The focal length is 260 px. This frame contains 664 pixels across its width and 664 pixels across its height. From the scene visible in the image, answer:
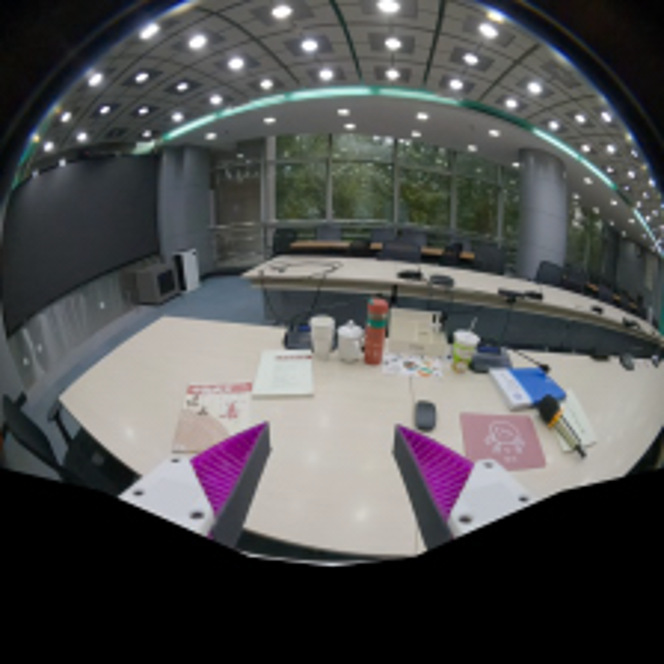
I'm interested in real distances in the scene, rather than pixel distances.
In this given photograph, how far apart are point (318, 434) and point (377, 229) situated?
15.292 feet

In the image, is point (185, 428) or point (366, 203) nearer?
point (185, 428)

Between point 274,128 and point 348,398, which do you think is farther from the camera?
point 274,128

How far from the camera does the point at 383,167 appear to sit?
14.978 ft

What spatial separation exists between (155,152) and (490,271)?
5928mm

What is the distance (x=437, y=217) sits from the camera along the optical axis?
493.3 cm

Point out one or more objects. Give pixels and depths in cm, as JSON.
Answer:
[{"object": "table", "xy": [327, 416], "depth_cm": 66.4}]

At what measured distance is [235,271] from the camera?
535.5 centimetres

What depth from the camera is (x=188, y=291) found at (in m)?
4.23

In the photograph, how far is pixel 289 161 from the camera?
15.043ft

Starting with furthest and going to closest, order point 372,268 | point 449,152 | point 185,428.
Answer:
point 449,152 > point 372,268 > point 185,428

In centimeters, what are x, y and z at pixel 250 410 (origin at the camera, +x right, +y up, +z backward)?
(-22.8, -22.1, -67.5)

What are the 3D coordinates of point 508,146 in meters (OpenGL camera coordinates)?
(3.271, 3.428, -2.917)

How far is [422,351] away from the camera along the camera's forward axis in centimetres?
94.2

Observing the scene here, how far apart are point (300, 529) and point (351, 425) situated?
1.017 feet

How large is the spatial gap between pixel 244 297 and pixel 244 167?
10.384 feet

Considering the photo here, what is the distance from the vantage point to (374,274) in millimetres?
2101

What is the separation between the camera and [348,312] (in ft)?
8.34
